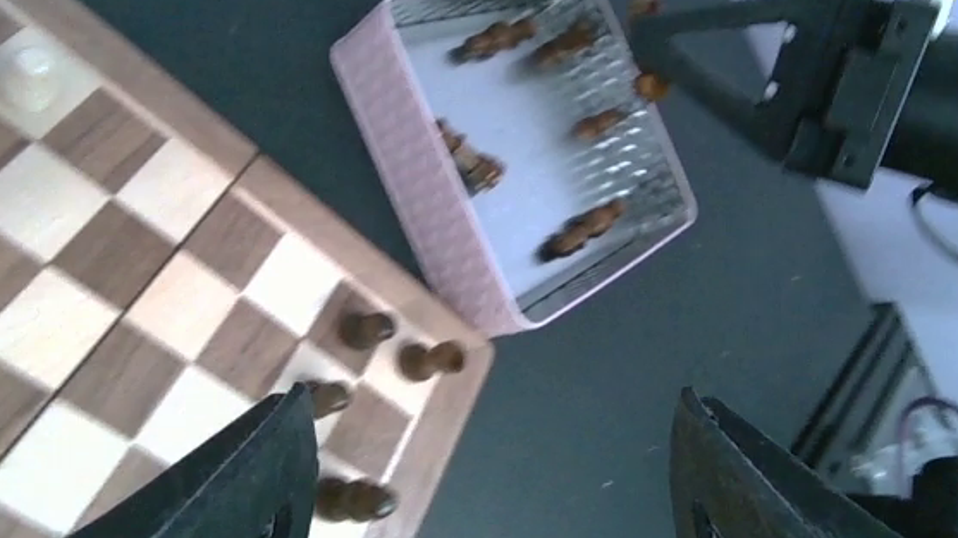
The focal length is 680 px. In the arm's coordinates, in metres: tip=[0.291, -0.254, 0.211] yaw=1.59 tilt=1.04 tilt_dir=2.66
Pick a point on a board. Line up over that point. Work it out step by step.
Board: pixel (141, 281)
Where the gripper would land: (161, 457)
Error right in the picture ≈ -0.018 m
Error up in the picture ≈ 0.057 m
Picture right, in the arm's axes = (cos(yaw), sin(yaw)) = (cos(1.59), sin(1.59)) = (-0.019, 1.000)
Picture up, in the arm's axes = (-sin(yaw), cos(yaw)) = (-1.000, -0.019)
Move = error right × picture right + error up × picture up = -0.018 × (-0.019, 1.000) + 0.057 × (-1.000, -0.019) = (-0.057, -0.019) m
New position = tip + move = (0.291, -0.254) + (-0.057, -0.019) = (0.234, -0.273) m
Length of the move = √((-0.057)² + (-0.019)²) = 0.060 m
Already lined up (within 0.02 m)? 0.060 ≥ 0.02, so no
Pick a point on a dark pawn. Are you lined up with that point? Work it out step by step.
Dark pawn: pixel (422, 361)
Where the gripper would land: (161, 457)
Error right in the picture ≈ 0.092 m
Error up in the picture ≈ 0.040 m
Picture right, in the arm's axes = (cos(yaw), sin(yaw)) = (cos(1.59), sin(1.59)) = (-0.019, 1.000)
Picture up, in the arm's axes = (-sin(yaw), cos(yaw)) = (-1.000, -0.019)
Move = error right × picture right + error up × picture up = 0.092 × (-0.019, 1.000) + 0.040 × (-1.000, -0.019) = (-0.042, 0.091) m
New position = tip + move = (0.291, -0.254) + (-0.042, 0.091) = (0.249, -0.163) m
Length of the move = √((-0.042)² + 0.091²) = 0.100 m
Lined up (within 0.02 m)? 0.100 ≥ 0.02, so no
